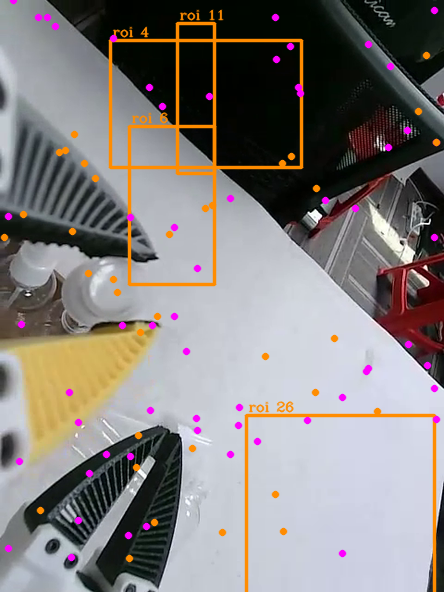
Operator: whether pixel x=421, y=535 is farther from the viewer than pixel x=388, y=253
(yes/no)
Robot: No
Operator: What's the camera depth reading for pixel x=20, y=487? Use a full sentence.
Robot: The distance between the lens and pixel x=20, y=487 is 13.0 inches.
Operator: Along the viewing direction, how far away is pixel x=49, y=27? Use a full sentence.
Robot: The depth of pixel x=49, y=27 is 17.2 inches.
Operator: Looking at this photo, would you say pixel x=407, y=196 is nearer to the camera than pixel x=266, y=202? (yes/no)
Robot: No
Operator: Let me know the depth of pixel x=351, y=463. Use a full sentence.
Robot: The camera's distance to pixel x=351, y=463 comes out to 21.7 inches.
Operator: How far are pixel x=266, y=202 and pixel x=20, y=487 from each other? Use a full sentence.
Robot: The estimated distance from pixel x=20, y=487 to pixel x=266, y=202 is 21.1 inches.
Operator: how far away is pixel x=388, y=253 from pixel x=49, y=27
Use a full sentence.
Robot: Between pixel x=49, y=27 and pixel x=388, y=253, the distance is 79.1 inches.
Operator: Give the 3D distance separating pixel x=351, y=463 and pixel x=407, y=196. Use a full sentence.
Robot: The estimated distance from pixel x=407, y=196 to pixel x=351, y=463 is 87.2 inches.
